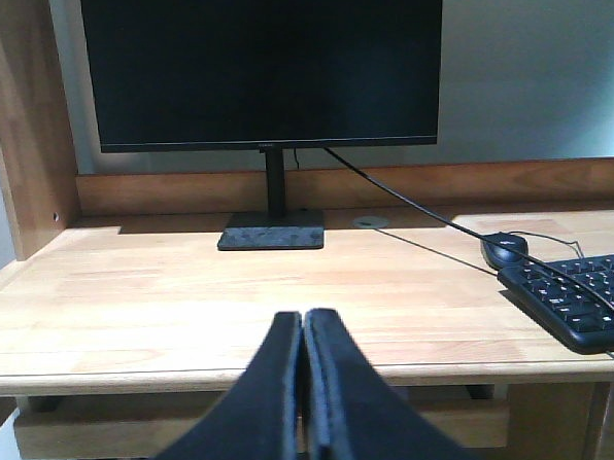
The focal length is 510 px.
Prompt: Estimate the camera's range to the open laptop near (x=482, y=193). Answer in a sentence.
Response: I can't see the open laptop here.

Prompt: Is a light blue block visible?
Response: No

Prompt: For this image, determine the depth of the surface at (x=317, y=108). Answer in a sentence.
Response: Along the camera's viewing axis, the surface at (x=317, y=108) is 808 mm out.

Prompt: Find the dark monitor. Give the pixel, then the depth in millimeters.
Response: (x=264, y=66), 787 mm

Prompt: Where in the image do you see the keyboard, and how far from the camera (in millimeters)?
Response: (x=578, y=304), 575 mm

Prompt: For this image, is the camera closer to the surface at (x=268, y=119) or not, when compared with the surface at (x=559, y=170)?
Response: Yes

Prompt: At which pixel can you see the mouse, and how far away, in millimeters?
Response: (x=504, y=247), 692 mm

